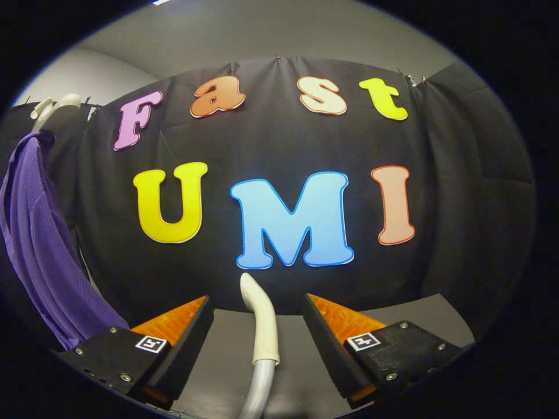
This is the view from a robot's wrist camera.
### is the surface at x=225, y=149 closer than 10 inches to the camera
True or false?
false

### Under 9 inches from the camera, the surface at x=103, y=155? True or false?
false

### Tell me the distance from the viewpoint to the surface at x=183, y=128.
22.5 inches

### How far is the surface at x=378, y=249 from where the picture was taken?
20.7 inches

